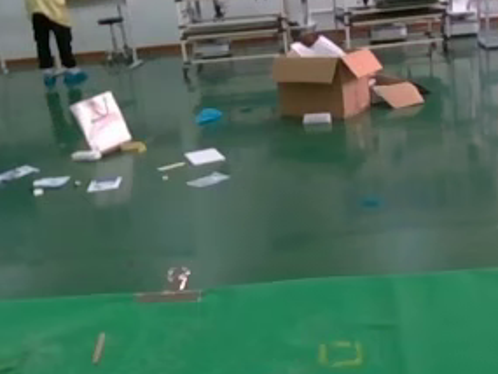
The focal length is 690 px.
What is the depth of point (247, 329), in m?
0.681
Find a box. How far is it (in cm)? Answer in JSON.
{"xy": [315, 84], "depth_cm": 453.7}
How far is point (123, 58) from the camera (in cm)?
694.1
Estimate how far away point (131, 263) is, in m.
2.846
